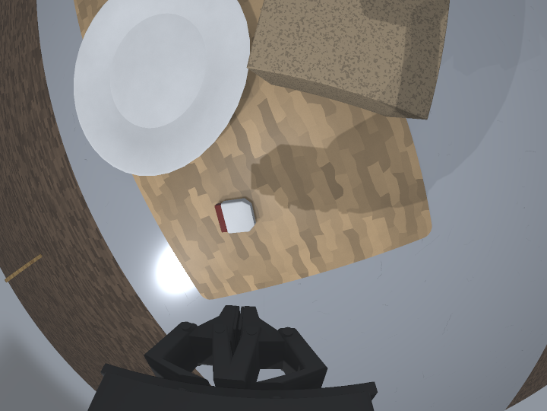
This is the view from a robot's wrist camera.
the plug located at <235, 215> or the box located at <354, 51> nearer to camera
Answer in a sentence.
The box is nearer the lens.
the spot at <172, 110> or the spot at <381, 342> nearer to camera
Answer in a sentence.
The spot at <172, 110> is nearer the lens.
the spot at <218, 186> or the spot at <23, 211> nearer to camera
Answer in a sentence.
The spot at <218, 186> is nearer the lens.
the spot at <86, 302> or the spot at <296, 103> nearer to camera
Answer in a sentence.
The spot at <296, 103> is nearer the lens.
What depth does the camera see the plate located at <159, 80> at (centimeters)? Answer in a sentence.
The depth is 20.5 centimeters.
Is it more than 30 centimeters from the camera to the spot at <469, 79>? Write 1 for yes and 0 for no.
0
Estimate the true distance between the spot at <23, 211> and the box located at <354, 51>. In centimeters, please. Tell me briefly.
About 265.5 centimeters, straight-line.
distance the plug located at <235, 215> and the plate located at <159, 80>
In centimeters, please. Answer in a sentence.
My estimate is 15.1 centimeters.
